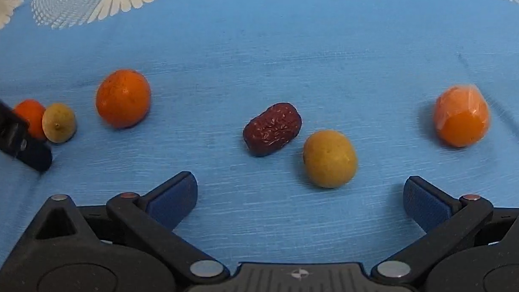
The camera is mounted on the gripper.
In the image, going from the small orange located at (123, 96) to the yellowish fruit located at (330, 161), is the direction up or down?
down
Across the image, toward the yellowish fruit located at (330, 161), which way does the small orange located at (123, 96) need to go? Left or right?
right
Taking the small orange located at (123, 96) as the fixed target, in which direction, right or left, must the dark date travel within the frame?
left
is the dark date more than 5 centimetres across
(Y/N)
N
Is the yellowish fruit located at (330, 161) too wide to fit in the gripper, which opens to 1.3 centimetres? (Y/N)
Y
